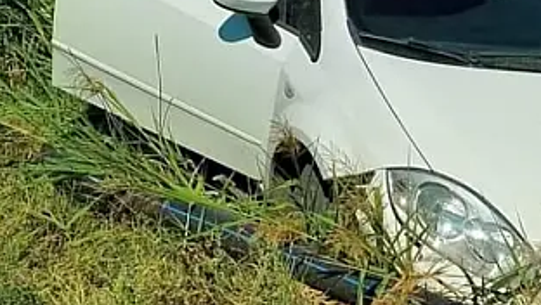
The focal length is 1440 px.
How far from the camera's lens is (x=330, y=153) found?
4.82m

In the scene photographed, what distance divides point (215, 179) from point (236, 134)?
22 cm

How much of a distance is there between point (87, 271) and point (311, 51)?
43.4 inches

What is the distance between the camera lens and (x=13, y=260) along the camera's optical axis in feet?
17.0

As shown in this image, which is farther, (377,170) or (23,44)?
(23,44)

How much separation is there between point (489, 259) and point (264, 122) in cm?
119

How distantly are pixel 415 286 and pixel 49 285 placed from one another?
138 cm

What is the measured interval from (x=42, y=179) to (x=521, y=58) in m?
1.89

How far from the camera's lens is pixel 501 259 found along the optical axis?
4.33 metres

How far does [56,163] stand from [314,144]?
1176 mm

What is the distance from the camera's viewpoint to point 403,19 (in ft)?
17.2

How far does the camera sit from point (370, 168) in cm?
463

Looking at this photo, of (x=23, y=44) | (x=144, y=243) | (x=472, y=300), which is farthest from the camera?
(x=23, y=44)

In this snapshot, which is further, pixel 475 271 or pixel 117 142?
pixel 117 142

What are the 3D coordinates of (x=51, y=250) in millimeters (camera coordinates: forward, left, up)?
(5304, 802, -358)

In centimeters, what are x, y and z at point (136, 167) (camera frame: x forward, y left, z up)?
(545, 51, -6)

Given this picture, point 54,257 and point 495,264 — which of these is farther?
point 54,257

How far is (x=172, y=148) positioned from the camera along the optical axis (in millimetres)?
5543

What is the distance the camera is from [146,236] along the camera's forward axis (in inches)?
203

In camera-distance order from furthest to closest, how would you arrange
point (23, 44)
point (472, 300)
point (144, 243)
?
point (23, 44) → point (144, 243) → point (472, 300)

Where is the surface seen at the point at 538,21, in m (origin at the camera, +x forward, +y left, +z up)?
(5.40, -1.01, 0.49)

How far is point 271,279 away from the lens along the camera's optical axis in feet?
15.0

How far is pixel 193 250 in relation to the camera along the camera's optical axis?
5.00 m
